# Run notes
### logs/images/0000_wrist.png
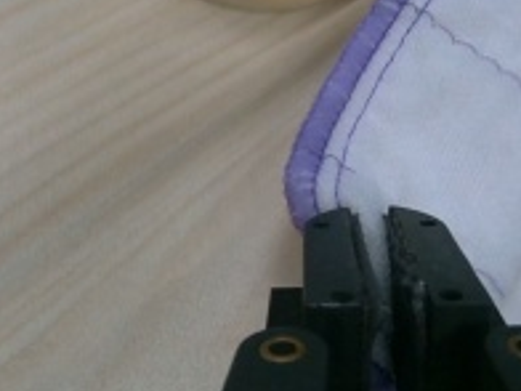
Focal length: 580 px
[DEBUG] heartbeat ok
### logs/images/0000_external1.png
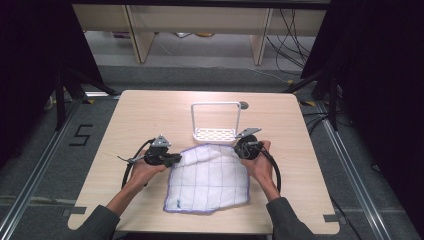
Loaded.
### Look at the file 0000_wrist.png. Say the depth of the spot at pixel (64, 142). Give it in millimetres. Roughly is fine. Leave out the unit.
148

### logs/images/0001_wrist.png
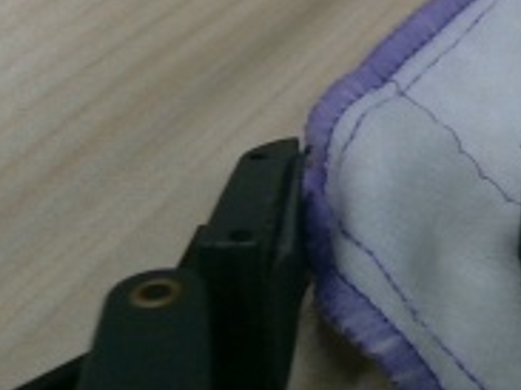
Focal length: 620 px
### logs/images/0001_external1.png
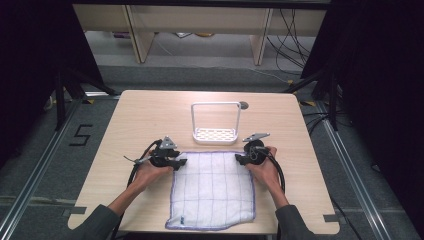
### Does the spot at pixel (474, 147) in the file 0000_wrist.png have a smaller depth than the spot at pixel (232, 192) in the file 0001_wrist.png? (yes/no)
No

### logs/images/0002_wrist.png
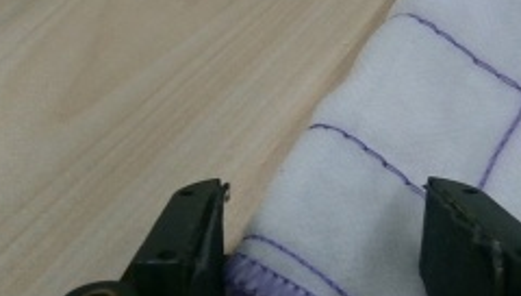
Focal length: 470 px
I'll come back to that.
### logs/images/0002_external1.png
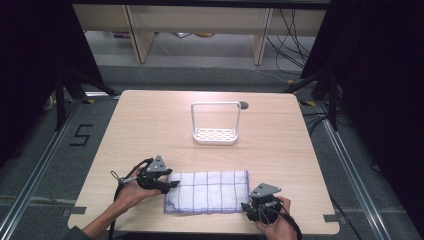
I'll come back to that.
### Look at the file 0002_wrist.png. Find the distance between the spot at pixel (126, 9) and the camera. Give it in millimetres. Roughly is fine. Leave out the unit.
160

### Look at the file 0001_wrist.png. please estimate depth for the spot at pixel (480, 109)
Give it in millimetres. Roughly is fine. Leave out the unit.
119

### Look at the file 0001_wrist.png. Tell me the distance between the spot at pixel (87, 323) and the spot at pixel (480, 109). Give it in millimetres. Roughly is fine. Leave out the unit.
83

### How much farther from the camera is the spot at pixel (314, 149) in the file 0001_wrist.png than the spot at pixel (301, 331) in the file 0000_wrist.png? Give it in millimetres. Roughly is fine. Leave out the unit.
45

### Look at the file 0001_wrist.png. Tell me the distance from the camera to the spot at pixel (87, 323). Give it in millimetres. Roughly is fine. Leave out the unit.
114

